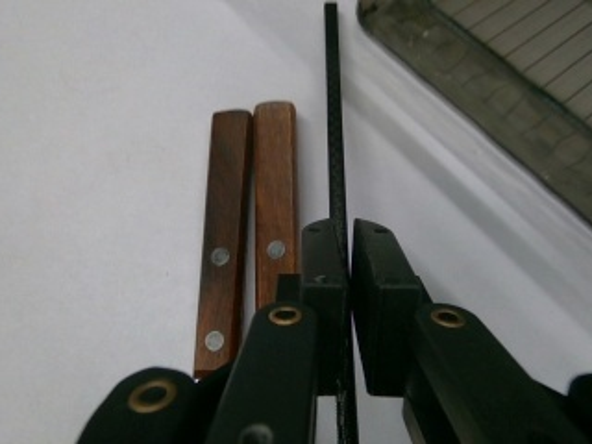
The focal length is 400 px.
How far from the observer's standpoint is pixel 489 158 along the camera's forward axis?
0.494 ft

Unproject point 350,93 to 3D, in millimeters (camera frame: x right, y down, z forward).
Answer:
(23, -53, 166)

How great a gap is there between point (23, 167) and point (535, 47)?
8.53 inches

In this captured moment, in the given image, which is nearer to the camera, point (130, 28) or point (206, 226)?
point (206, 226)

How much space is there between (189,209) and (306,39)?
3.69 inches

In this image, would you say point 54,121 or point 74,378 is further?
point 54,121

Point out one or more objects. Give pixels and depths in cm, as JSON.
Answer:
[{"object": "thin black chopstick", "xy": [333, 139], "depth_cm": 14.6}]

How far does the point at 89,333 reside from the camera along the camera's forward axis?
0.131 meters

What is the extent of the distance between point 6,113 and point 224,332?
14.0cm

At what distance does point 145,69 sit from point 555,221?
176 millimetres

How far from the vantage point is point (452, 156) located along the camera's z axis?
0.497ft

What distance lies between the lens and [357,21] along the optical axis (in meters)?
0.181

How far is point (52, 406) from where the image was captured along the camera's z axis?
12.3 centimetres

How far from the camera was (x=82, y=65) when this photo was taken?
0.181 meters

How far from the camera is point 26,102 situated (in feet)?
0.573

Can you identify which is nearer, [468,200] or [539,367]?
[539,367]

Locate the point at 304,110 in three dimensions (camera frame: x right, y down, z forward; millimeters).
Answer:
(3, -46, 164)

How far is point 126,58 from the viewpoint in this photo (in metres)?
0.181
